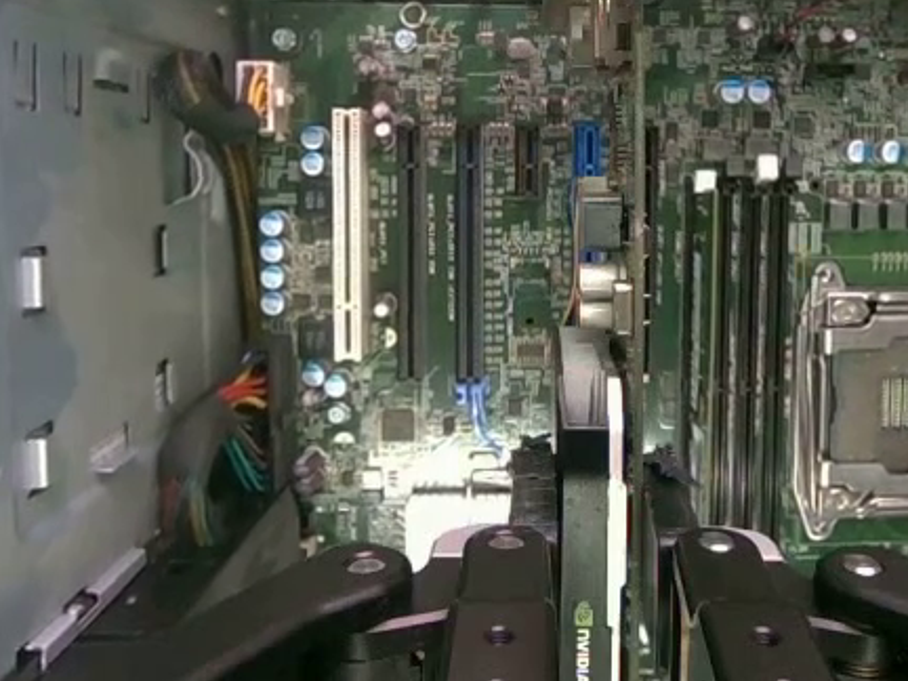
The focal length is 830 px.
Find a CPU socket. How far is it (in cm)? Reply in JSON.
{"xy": [898, 398], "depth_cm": 30.0}
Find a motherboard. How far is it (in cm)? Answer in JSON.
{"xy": [883, 230], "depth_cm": 29.8}
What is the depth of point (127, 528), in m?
0.21
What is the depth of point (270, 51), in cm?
28.6
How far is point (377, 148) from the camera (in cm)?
28.7
